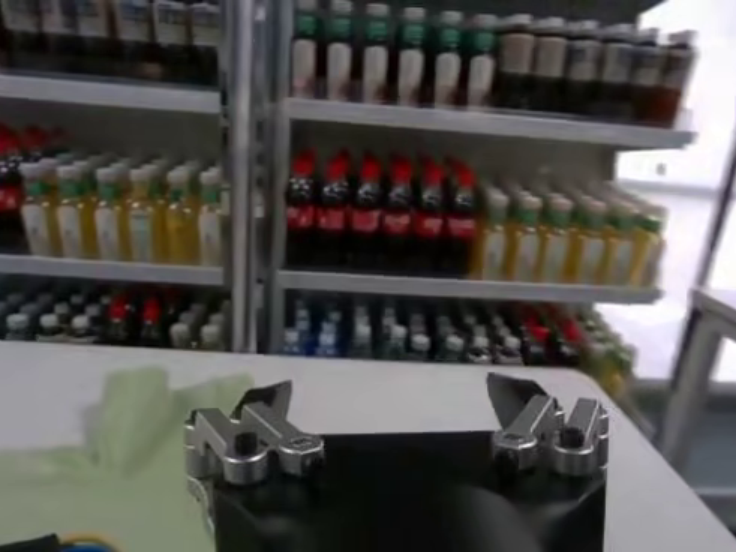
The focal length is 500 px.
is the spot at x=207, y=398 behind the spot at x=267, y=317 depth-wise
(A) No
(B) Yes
A
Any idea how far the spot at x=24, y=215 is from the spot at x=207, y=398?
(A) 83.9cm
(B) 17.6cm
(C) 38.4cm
A
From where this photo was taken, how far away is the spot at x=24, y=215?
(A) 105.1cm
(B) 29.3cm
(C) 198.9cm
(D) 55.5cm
A
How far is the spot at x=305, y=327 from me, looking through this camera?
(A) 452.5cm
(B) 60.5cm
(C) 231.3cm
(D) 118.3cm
D
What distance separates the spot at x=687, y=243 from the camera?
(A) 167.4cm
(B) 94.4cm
A
